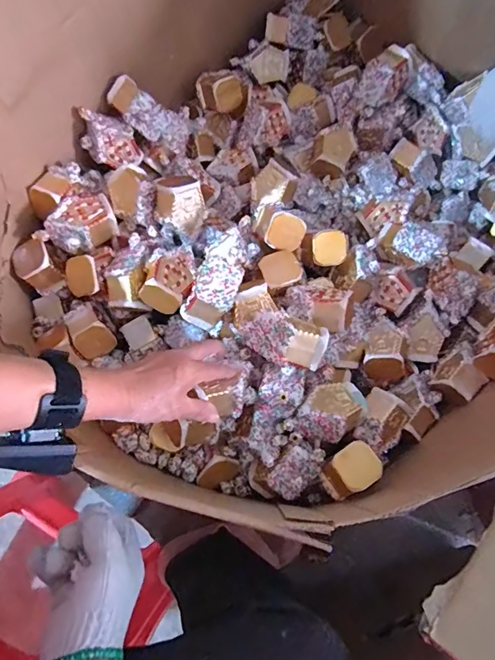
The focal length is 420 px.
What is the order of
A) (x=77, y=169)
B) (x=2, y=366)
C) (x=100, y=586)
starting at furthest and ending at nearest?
(x=77, y=169)
(x=100, y=586)
(x=2, y=366)

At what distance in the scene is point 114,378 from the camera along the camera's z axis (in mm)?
375

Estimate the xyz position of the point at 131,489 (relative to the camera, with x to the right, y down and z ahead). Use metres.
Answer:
(-0.106, 0.145, 0.379)

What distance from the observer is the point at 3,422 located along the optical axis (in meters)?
0.298

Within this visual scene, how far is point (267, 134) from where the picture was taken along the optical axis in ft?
2.269

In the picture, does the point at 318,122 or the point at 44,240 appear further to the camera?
the point at 318,122

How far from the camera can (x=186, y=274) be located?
0.541 metres

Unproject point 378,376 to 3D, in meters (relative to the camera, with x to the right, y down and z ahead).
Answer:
(0.184, 0.065, 0.585)

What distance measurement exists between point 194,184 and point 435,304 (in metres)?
0.384

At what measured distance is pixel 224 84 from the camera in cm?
67.7

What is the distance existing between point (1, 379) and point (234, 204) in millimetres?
470

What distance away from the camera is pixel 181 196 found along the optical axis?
0.547 meters

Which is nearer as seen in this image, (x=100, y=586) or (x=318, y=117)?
(x=100, y=586)

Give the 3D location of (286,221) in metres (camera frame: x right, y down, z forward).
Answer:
(0.050, -0.141, 0.539)

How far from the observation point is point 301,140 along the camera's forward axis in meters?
0.738

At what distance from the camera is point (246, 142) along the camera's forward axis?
688mm

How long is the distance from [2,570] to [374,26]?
4.224ft

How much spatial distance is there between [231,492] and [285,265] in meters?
0.296

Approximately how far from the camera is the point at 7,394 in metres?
0.295

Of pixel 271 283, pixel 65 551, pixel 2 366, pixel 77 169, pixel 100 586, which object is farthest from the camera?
pixel 77 169

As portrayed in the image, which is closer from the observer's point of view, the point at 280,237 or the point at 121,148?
the point at 280,237

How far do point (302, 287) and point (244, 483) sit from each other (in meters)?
0.266

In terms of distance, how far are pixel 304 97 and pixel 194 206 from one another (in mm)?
365
